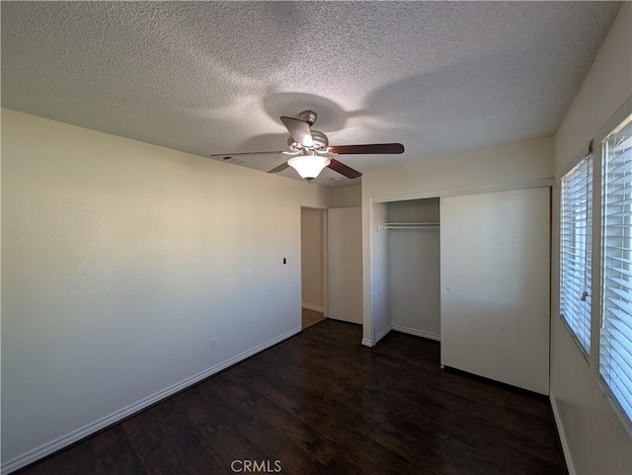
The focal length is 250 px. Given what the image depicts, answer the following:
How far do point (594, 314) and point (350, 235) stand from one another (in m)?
3.28

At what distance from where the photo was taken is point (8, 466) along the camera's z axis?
168 centimetres

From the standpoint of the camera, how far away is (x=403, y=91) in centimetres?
154

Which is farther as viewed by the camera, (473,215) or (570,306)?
(473,215)

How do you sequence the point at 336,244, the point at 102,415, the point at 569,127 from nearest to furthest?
the point at 569,127 → the point at 102,415 → the point at 336,244

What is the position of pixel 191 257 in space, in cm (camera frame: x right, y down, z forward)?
(-135, 21, 267)

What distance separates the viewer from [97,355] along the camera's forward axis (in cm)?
206

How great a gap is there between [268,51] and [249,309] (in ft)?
9.31

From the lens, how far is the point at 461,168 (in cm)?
271

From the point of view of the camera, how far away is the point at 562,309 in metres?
1.97

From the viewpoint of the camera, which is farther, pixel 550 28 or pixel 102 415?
pixel 102 415

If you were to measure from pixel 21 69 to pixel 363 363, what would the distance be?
12.0 ft

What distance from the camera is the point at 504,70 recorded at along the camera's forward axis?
1344 millimetres

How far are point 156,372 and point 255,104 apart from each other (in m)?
2.60

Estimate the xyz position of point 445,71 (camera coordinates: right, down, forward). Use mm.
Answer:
(709, -905, 1349)

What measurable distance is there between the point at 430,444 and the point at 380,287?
6.58ft

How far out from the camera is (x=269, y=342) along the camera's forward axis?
11.5ft

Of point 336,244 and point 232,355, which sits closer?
point 232,355

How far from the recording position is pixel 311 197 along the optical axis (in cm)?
422

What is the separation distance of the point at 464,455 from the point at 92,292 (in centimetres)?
311

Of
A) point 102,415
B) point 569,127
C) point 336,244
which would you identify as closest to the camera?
point 569,127

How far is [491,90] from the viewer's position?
60.4 inches

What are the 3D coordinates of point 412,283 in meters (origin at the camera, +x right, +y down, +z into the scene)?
(1.49, 0.72, 3.82)
